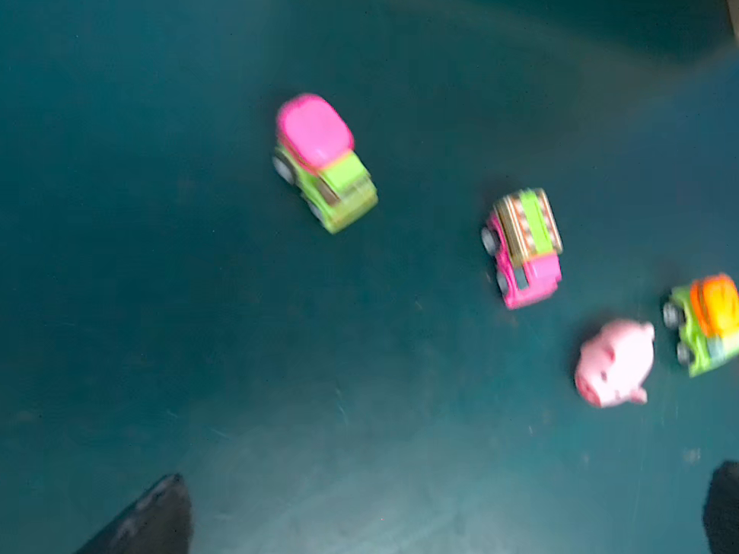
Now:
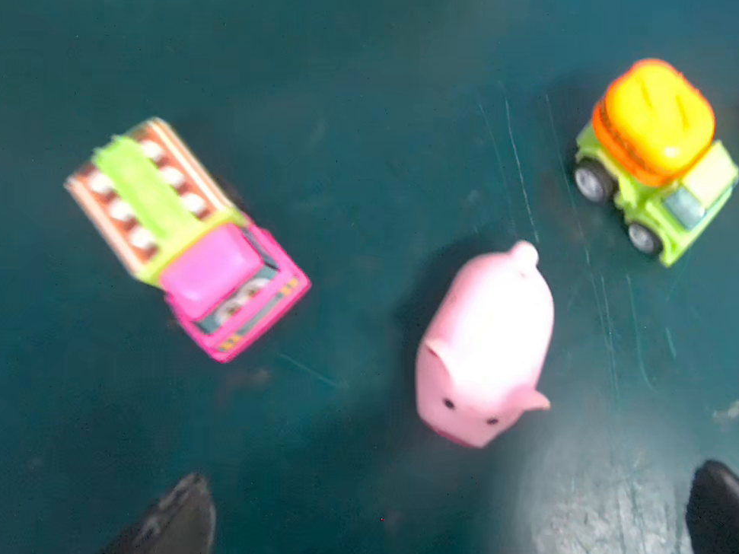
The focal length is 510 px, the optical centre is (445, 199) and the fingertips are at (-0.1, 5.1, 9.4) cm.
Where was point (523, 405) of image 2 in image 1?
[636, 396]
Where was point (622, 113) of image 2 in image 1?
[709, 292]
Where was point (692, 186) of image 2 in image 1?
[724, 341]
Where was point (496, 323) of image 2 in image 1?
[632, 354]
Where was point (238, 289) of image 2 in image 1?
[545, 282]
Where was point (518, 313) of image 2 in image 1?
[639, 355]
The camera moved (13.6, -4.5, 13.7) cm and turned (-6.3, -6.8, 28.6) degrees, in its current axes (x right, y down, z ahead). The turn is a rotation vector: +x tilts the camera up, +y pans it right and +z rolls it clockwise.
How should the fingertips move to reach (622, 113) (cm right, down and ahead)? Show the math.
In image 1: (709, 292)
Lens distortion: small
With the camera's turn undone = (709, 292) rotated by (6.3, 6.8, -28.6) degrees = (789, 79)
Parallax in x = 789 − 622 = 167 px
Pixels from centre = 789 − 445 = 344 px
Depth = (focal length × move right − pixels from centre × move ahead) ÷ parallax = (510 × 13.6 − 344 × 13.7) ÷ 167 = (6936 − 4712.8) ÷ 167 = 2223.2 ÷ 167 = 13.3 cm
Right of the camera ≈ 4.7 cm
Down from the camera ≈ -2.1 cm
From the fingertips = (right, down, depth) − fingertips = (4.7, -2.1, 13.3) − (-0.1, 5.1, 9.4) = (4.8, -7.2, 3.9) cm
Between the fingers? no
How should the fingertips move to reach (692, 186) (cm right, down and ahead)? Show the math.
In image 1: (724, 341)
Lens distortion: small, but non-square pixels can throw off triangulation
Depth by eye ≈ 14.1 cm
Right of the camera = (x − centre x) × depth ÷ focal length = (692 − 445) × 14.1 ÷ 510 = 6.8 cm
Down from the camera = (y − centre y) × depth ÷ focal length = (186 − 199) × 14.1 ÷ 510 = -0.4 cm
From the fingertips = (right, down, depth) − fingertips = (6.8, -0.4, 14.1) − (-0.1, 5.1, 9.4) = (6.9, -5.5, 4.7) cm
Between the fingers? no
